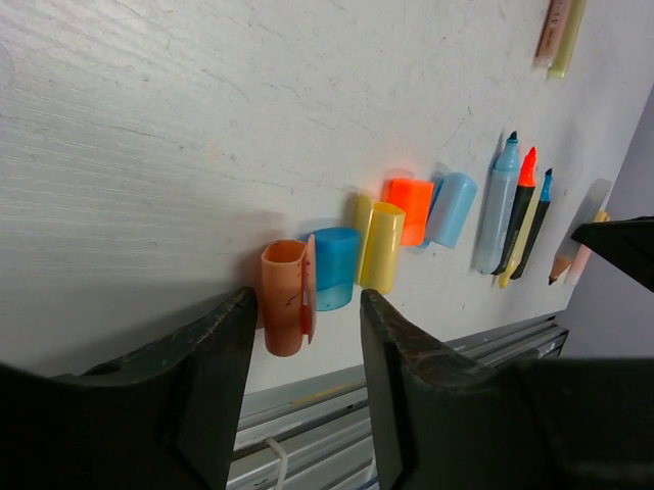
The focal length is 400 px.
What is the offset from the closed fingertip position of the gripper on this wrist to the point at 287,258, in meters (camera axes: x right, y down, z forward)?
(-0.006, -0.013, 0.001)

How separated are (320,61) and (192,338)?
0.341 feet

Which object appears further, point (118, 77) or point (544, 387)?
point (118, 77)

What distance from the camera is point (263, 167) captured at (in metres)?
0.14

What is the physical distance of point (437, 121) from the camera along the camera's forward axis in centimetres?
20.7

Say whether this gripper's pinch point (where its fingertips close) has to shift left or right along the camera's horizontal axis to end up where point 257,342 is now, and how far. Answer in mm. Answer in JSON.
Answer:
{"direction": "left", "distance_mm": 20}

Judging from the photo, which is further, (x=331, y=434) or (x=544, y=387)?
(x=331, y=434)

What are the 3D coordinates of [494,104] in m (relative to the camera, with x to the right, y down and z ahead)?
(0.108, -0.089, 0.246)

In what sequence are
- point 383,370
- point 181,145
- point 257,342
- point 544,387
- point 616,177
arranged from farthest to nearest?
point 616,177 > point 257,342 > point 181,145 > point 383,370 > point 544,387

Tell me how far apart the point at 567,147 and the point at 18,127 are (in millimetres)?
431

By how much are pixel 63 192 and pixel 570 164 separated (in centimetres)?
45.4

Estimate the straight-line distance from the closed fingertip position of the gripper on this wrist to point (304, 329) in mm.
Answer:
13

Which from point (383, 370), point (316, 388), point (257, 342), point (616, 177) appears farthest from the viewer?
point (616, 177)

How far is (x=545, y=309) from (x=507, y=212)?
330 millimetres

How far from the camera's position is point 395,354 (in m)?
0.08

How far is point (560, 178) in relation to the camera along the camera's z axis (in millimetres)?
397

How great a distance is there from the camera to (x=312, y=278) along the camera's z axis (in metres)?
0.14

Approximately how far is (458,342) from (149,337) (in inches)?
11.56

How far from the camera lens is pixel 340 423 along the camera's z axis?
0.25 m

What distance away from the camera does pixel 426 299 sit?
26.5 centimetres

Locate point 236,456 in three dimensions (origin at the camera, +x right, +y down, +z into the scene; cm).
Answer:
(-4.1, 10.3, 19.7)

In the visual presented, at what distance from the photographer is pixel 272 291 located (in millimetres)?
138

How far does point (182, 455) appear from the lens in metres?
0.08

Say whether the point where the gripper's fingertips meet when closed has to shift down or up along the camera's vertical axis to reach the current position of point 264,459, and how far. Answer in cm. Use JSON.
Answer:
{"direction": "down", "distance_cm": 9.1}

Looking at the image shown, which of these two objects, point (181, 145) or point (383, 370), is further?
point (181, 145)

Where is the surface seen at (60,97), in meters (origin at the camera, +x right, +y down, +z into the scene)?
(-0.060, -0.035, 0.092)

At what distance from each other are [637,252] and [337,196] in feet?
0.98
